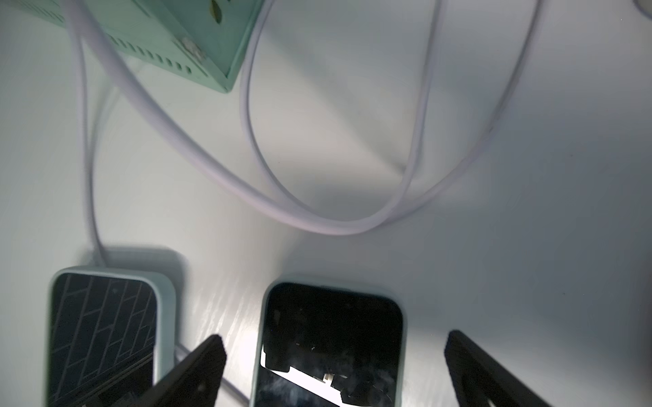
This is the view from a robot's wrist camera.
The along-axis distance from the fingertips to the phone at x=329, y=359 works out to 13 mm.
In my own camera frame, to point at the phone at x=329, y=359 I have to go down.
